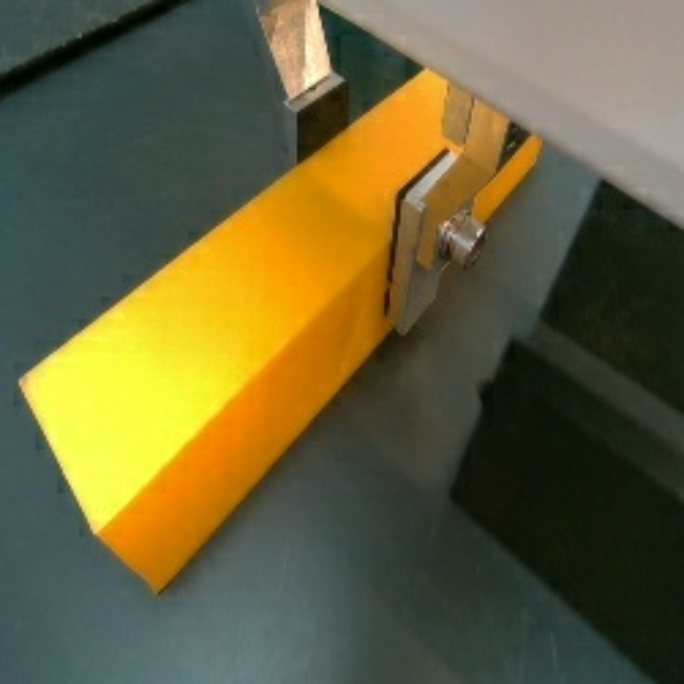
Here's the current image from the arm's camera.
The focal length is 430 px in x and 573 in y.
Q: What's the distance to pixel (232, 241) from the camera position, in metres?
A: 0.114
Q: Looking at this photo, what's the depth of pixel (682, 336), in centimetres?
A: 12.6
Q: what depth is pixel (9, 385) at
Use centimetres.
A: 13.8
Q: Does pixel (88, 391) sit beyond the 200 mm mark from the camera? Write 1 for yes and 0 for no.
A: 0
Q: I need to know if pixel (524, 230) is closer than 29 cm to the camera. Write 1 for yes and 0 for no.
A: 1
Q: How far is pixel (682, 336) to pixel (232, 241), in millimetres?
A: 131
